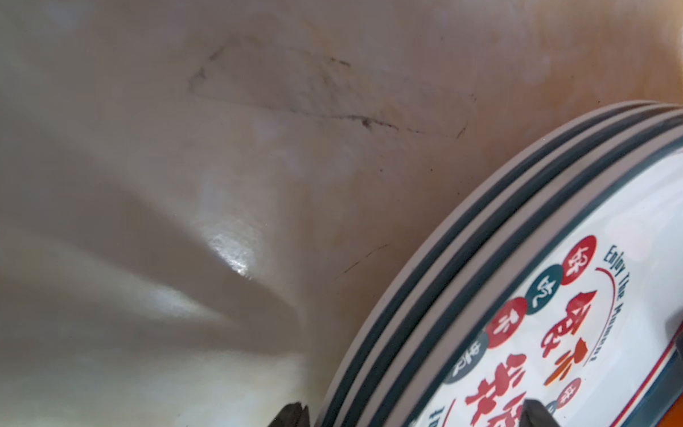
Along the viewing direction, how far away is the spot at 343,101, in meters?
0.087 m
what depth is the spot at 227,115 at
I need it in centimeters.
7.9 cm
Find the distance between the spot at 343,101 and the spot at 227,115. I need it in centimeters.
2.4 cm
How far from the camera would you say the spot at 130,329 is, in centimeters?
9.2 cm
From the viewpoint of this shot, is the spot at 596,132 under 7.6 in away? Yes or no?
yes
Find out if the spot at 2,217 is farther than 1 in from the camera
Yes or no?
yes
